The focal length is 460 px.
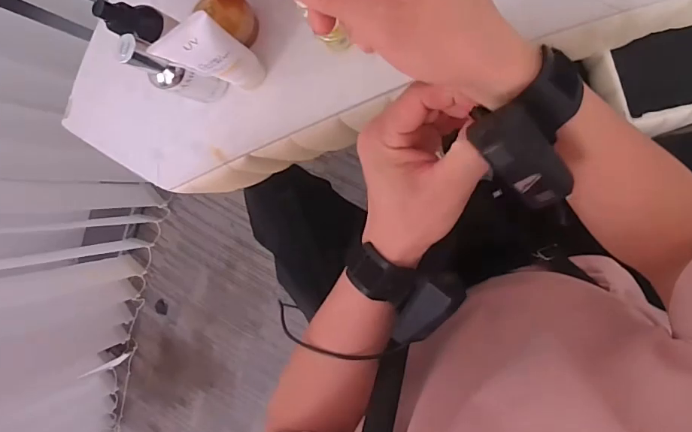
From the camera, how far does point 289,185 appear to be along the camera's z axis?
663 mm

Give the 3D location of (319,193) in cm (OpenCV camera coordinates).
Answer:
(-3.7, -3.1, 64.0)

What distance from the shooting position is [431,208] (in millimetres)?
302

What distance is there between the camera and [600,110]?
0.850 feet

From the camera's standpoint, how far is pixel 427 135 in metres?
0.319

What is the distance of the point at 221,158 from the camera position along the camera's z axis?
445 millimetres

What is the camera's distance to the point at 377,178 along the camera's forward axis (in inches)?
12.41

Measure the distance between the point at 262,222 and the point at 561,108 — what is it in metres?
0.543

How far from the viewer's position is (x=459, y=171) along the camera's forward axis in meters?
0.287

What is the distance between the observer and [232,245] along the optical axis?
1.200 meters

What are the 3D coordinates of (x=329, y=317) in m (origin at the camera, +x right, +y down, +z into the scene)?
(-0.015, 0.086, 0.387)

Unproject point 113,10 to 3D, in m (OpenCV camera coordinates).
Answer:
(-0.196, -0.160, 0.315)

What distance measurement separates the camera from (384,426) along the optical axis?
1.016 feet
